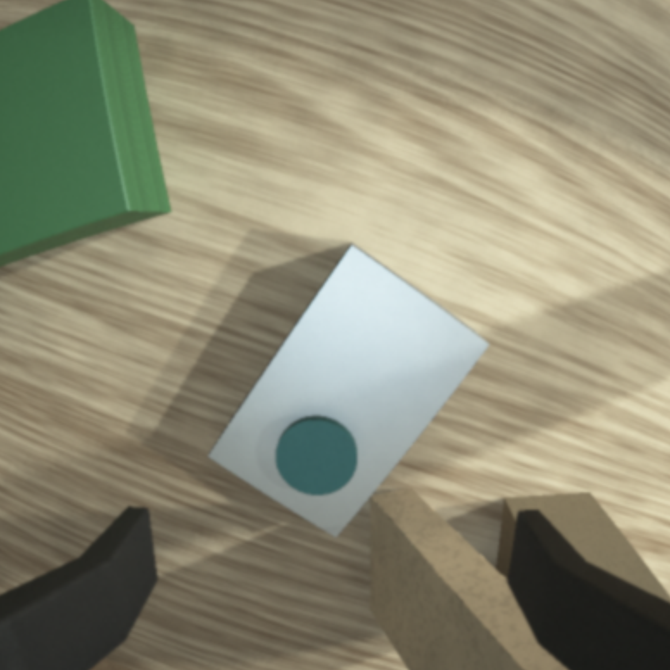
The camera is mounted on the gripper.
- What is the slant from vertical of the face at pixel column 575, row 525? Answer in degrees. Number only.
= 0
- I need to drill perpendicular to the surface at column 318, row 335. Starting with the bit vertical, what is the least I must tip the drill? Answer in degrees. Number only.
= 0
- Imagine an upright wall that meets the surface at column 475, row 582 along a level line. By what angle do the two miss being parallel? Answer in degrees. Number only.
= 0
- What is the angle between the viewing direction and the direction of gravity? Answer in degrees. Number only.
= 11
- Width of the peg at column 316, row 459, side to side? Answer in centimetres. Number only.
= 4.0
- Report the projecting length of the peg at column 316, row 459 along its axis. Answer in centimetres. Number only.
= 0.7
